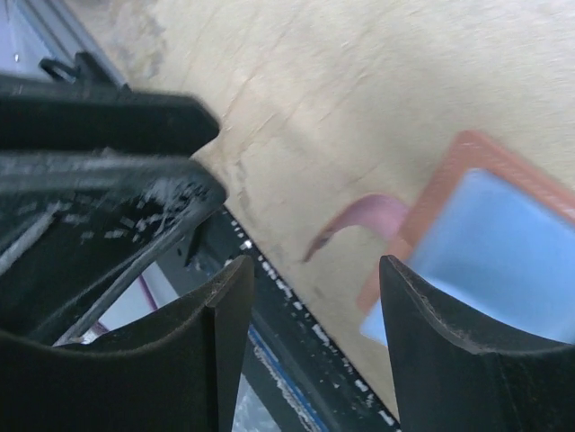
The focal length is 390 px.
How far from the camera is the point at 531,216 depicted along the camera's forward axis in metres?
0.121

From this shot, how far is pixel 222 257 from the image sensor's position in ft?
0.931

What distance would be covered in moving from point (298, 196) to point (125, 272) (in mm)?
120

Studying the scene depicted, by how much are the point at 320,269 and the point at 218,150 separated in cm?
10.1

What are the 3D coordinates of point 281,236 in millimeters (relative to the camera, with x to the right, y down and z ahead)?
(-3, 12, 230)

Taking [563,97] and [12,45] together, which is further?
[12,45]

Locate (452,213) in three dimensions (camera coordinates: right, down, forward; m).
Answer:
(0.062, -0.001, 0.142)

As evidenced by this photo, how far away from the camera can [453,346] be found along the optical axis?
0.065m

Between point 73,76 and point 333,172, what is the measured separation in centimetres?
28.9

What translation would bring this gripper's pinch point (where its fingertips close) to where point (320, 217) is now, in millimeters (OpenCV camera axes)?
(6, -17, 52)

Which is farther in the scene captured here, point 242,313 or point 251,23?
point 251,23

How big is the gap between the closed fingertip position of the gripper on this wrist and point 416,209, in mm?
47

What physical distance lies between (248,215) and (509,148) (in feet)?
0.528

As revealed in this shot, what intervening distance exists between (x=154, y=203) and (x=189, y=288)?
25.5cm

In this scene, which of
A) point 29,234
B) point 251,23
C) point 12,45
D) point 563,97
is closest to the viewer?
point 29,234

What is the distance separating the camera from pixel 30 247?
89mm

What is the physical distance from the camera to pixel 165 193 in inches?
3.55

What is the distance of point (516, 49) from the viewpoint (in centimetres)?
11.4

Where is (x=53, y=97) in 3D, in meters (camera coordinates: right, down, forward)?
(-0.059, -0.030, 0.104)

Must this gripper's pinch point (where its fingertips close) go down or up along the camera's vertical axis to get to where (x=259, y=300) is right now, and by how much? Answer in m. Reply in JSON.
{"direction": "down", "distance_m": 0.039}

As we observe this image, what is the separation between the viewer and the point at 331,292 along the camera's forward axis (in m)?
0.212

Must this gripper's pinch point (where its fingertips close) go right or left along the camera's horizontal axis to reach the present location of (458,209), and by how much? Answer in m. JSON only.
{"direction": "right", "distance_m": 0.052}

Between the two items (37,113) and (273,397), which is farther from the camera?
(273,397)

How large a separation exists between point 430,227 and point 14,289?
0.133 metres

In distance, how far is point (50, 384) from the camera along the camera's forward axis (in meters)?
0.044

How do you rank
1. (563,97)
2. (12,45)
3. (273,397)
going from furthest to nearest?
(12,45)
(273,397)
(563,97)

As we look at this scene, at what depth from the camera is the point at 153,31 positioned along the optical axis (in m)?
0.268
